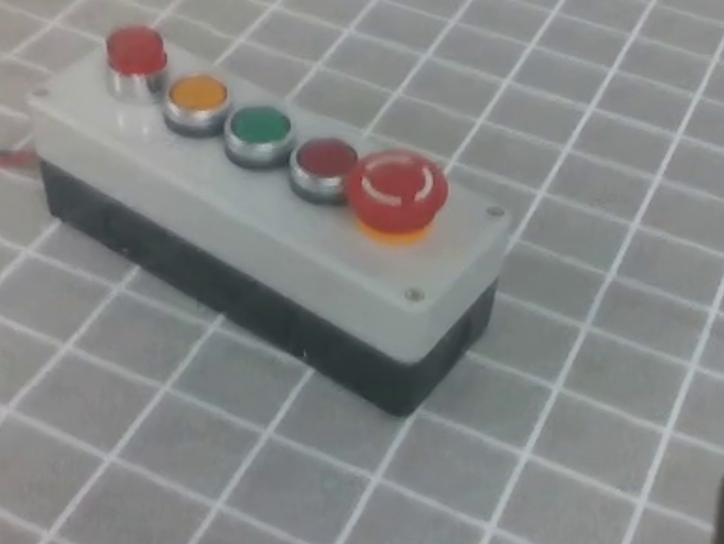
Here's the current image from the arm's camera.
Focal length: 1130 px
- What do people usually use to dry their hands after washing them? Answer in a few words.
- A towel
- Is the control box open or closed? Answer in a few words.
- It is closed.
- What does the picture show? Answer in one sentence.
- A white and black control box with a row of colored buttons on top sits on a gray surface with a grid of white lines.
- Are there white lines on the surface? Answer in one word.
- Yes
- Need to know how much deeper point (452,75) is than the box @ (265,242).
- 0.191 metres
